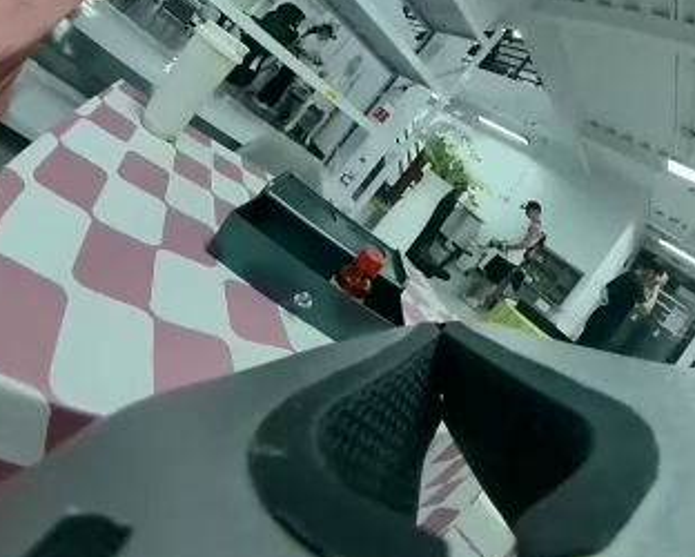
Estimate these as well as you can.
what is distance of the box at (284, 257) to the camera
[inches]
Approx. 14.8in.
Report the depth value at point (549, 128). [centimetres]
Approx. 364.3cm.
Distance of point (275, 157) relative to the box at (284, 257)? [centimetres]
Approx. 76.6cm.
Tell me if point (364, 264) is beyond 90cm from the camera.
No.
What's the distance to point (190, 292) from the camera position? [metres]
Approx. 0.322m.
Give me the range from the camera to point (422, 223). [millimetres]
Approx. 769mm.
